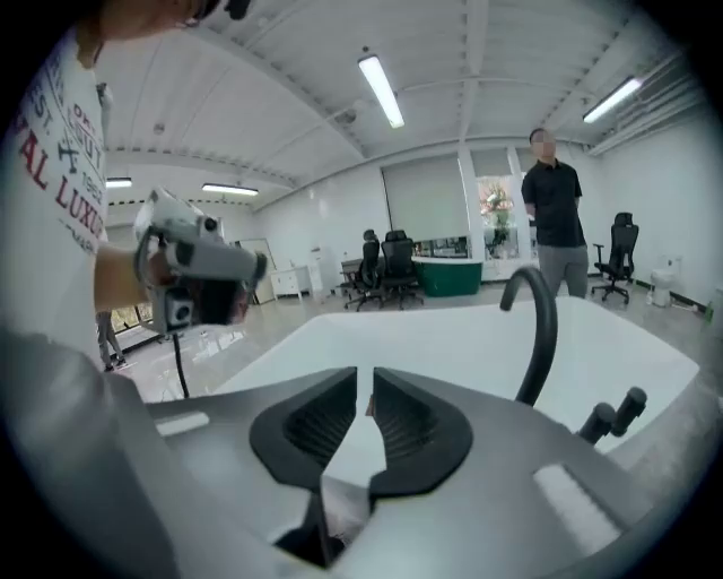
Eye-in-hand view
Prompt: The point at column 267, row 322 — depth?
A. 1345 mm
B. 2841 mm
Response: B. 2841 mm

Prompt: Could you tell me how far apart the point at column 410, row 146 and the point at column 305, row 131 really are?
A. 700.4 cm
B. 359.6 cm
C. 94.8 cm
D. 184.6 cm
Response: D. 184.6 cm

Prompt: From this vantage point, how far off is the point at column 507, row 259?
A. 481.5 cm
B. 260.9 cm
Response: B. 260.9 cm

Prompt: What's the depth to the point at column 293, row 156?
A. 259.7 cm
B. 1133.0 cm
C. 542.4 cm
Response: A. 259.7 cm

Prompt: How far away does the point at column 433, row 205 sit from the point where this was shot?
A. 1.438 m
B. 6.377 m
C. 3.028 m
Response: C. 3.028 m

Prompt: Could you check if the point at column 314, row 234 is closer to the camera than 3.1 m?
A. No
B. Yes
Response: A. No

